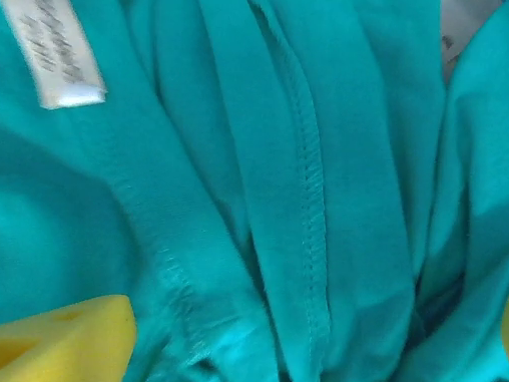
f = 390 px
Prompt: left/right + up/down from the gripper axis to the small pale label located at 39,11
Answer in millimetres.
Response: 82 to the left, 63 up

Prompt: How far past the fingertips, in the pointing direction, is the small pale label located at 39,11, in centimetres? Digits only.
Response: 5.5

